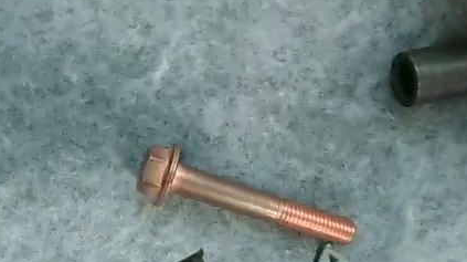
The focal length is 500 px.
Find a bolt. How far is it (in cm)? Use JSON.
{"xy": [240, 192], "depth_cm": 16.3}
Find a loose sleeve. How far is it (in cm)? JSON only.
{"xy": [456, 66], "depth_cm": 15.9}
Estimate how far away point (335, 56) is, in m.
0.17
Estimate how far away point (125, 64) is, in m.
0.16
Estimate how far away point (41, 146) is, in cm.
16.2
